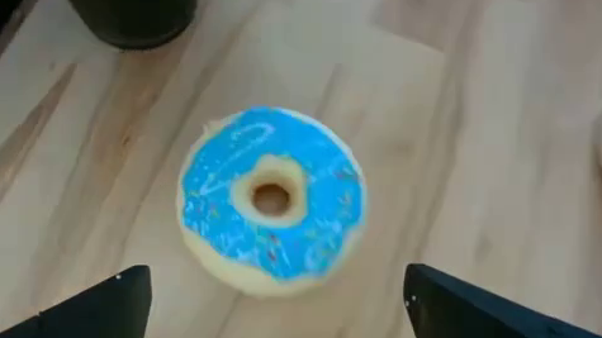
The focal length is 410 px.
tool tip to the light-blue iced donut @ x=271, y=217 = 6.3cm
